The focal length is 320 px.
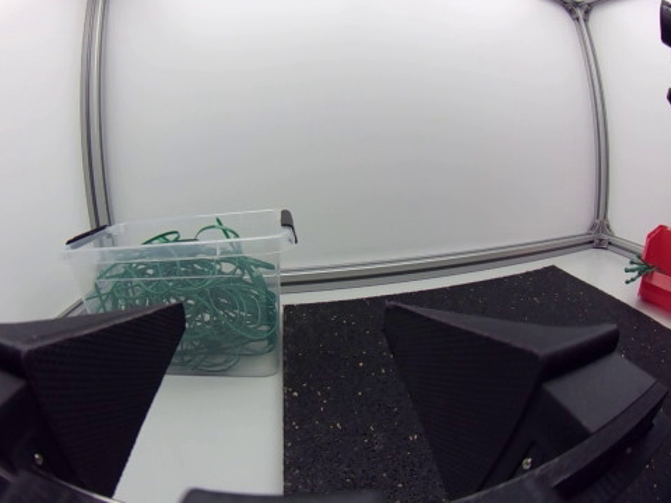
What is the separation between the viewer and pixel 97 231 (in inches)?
14.28

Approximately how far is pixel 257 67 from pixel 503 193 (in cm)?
62.1

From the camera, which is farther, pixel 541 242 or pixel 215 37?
pixel 541 242

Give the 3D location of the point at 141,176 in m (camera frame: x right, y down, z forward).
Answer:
(-0.390, -0.150, 0.544)

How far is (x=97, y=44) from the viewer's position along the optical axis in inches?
15.95

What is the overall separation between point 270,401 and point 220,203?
0.41 meters

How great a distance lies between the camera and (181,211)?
1.894ft

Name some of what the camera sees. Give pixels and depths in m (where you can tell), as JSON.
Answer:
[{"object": "red box", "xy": [668, 273]}, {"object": "bin", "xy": [192, 285], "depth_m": 0.299}]

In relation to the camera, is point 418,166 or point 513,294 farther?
point 418,166

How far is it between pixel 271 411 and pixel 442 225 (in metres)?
0.53

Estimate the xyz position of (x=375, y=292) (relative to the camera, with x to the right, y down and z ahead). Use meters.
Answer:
(0.077, 0.079, 0.602)

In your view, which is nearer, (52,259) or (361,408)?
(361,408)

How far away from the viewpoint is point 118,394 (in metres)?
0.06

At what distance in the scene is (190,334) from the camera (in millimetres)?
321

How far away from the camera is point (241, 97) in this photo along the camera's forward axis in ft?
1.77

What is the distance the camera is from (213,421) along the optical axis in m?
0.27

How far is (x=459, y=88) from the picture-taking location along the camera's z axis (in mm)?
604

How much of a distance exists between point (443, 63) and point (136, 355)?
2.426 feet
